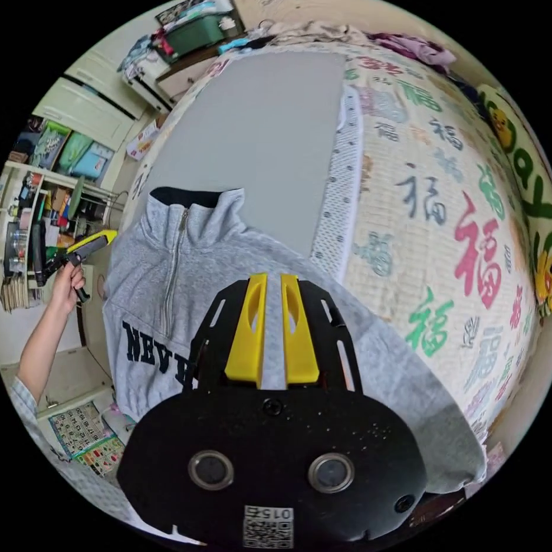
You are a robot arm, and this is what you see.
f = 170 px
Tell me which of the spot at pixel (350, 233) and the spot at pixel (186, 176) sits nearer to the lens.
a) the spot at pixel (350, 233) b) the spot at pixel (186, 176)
a) the spot at pixel (350, 233)
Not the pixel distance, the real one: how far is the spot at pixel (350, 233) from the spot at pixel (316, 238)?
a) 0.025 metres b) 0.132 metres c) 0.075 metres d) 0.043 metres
c) 0.075 metres
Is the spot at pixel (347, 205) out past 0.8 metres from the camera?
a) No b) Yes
a) No
